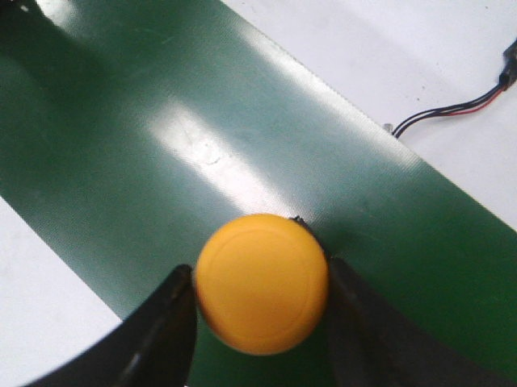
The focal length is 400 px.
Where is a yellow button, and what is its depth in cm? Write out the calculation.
Position in the image: (262, 272)
Endpoints: (261, 214), (261, 354)
Size in pixels = 354 - 214 = 140 px
Actual size ~ 3.7 cm
Depth = focal length * actual size / size in pixels = 400 * 3.7 / 140 = 10.6 cm
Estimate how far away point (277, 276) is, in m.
0.11
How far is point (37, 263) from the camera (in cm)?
27.0
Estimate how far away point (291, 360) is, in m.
0.18
